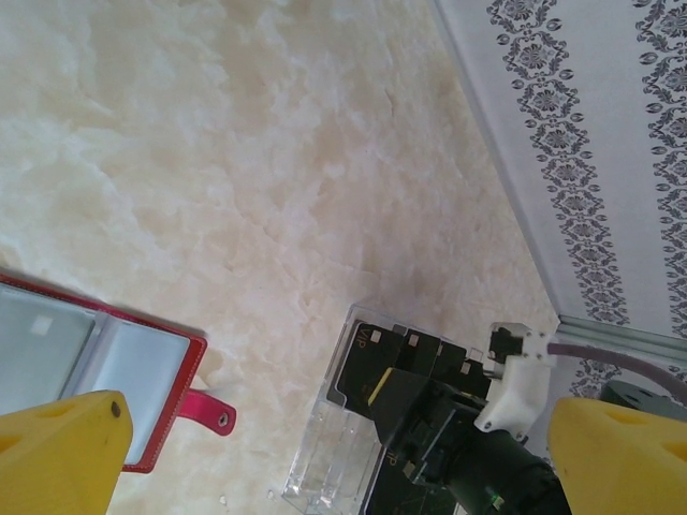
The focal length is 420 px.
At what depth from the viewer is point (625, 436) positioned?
0.072m

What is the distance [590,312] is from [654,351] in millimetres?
117

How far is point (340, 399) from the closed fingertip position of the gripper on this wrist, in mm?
331

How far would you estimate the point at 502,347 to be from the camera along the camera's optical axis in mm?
293

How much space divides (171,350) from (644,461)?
0.295 metres

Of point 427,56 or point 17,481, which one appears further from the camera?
point 427,56

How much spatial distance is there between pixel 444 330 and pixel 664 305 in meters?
0.419

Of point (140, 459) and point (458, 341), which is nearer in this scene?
point (140, 459)

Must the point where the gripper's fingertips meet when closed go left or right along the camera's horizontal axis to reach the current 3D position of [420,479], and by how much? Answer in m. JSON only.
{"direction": "right", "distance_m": 0.055}

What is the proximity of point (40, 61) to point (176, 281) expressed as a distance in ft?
0.513

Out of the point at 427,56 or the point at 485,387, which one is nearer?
the point at 485,387

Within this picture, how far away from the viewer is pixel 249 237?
0.345 metres

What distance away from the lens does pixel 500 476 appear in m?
0.254

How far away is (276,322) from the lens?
373 mm

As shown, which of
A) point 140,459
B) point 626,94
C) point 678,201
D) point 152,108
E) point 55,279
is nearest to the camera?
point 55,279

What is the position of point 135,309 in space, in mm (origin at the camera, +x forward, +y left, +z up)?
(292, 140, -34)

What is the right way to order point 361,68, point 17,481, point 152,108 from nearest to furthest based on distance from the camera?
point 17,481
point 152,108
point 361,68

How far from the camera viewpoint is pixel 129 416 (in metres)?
0.093

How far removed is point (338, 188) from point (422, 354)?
181mm

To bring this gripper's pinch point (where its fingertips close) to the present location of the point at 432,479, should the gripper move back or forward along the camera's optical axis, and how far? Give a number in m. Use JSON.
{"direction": "forward", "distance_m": 0.189}

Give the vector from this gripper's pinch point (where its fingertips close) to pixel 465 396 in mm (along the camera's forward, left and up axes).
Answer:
(204, -90, -62)

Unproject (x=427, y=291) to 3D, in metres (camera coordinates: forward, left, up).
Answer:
(0.517, -0.112, -0.037)

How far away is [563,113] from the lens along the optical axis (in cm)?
51.5

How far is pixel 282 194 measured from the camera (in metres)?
0.361

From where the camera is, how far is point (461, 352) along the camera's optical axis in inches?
16.37

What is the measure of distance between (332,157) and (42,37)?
0.226 m

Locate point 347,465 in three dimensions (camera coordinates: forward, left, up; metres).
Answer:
(0.438, -0.011, -0.212)
